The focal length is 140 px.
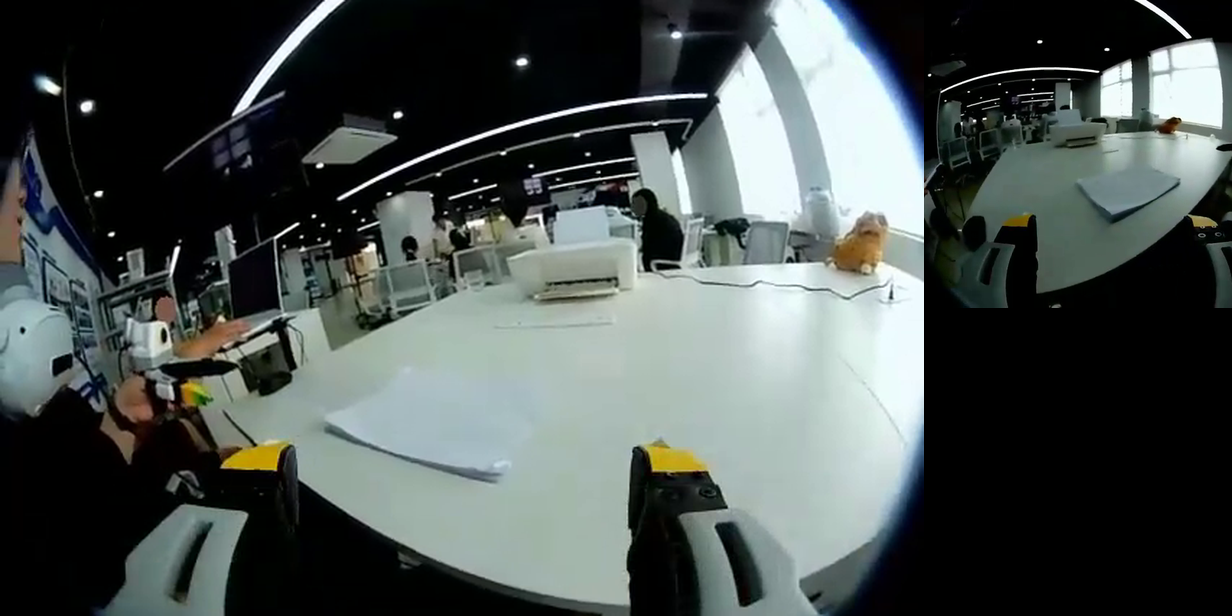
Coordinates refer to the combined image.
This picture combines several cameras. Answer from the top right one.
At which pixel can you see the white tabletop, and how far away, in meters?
[1044, 186], 0.427 meters

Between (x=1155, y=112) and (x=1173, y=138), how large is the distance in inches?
71.72

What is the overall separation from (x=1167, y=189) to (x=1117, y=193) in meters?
0.152

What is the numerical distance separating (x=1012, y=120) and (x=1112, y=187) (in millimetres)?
2700

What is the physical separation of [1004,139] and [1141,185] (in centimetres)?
253.9

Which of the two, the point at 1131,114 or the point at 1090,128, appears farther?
the point at 1131,114

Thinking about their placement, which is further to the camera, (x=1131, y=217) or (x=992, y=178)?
(x=992, y=178)

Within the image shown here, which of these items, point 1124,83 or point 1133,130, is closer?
point 1133,130

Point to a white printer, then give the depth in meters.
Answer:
(1077, 132), 0.999 meters

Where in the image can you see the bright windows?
(1185,83)

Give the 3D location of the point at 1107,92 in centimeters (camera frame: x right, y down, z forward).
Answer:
(92.1, -212.9, 422.7)

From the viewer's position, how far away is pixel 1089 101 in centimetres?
550.9

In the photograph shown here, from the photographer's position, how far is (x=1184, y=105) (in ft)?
6.089

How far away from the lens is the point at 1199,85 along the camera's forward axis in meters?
1.432

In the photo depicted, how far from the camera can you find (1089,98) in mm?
5467

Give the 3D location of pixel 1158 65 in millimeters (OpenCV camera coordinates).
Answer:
(1680, -2035, 2167)

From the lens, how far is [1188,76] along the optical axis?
1.586 metres

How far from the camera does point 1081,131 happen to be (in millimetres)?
1001

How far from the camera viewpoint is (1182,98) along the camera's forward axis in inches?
73.07

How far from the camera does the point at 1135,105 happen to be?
3052 mm
